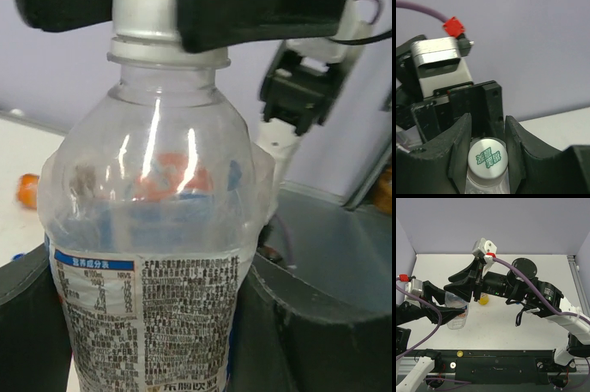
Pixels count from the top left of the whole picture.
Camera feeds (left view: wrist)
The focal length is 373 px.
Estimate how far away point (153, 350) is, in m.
0.10
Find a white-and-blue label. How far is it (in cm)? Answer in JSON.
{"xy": [148, 319], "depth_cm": 9.4}
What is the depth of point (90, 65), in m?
0.91
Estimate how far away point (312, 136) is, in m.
0.88
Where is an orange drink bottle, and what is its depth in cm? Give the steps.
Position in the image: (26, 189)
Endpoints: (26, 206), (29, 174)
Apparent size = √((29 - 26)² + (206 - 174)²) = 32 px
Physical size ≈ 6.5 cm
Depth = focal length × physical size / apparent size = 373 × 6.5 / 32 = 75.8 cm
